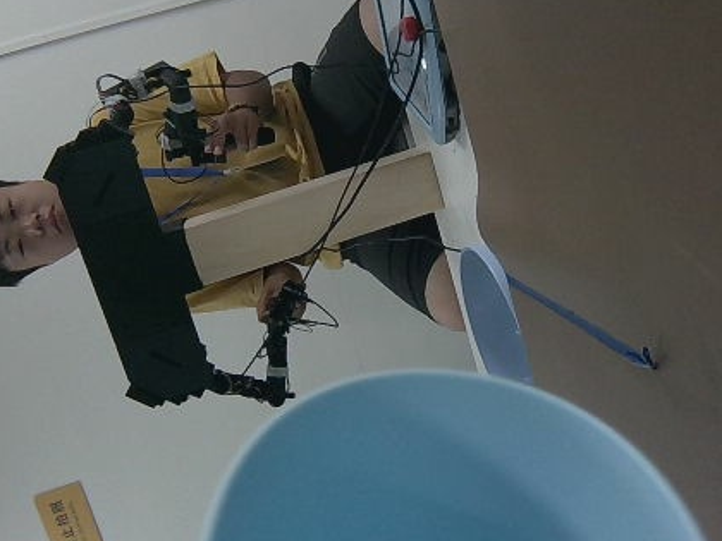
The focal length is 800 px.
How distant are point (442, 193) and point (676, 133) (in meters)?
0.91

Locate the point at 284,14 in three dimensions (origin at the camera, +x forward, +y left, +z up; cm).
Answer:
(241.0, 23.4, 78.3)

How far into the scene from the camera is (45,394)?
8.141 ft

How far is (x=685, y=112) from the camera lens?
31.9cm

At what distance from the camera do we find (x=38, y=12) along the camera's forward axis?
230.7 centimetres

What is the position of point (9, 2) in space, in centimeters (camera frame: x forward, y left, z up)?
(229.1, 102.0, 77.8)

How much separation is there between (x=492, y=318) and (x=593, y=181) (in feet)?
1.46

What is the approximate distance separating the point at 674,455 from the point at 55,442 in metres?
2.39

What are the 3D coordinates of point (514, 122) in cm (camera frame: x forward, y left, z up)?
(51.0, -9.9, 9.5)

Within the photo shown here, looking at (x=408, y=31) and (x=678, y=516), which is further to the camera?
(x=408, y=31)

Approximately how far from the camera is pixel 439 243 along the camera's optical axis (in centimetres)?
144.4

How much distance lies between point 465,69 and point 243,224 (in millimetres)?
686

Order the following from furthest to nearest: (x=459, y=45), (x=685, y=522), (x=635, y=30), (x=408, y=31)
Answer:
(x=408, y=31), (x=459, y=45), (x=635, y=30), (x=685, y=522)

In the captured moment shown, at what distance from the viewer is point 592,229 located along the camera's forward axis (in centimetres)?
44.8

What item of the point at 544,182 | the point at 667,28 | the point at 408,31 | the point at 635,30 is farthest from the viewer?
the point at 408,31

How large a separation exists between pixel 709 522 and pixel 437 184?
2.790 feet

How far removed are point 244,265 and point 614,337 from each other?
0.82 m

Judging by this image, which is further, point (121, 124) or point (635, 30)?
point (121, 124)

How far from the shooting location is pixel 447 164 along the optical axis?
1138 millimetres

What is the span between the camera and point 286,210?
1215 mm

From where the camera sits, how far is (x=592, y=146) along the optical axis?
413 mm

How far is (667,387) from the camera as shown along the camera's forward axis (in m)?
0.42

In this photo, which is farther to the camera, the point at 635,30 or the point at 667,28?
the point at 635,30
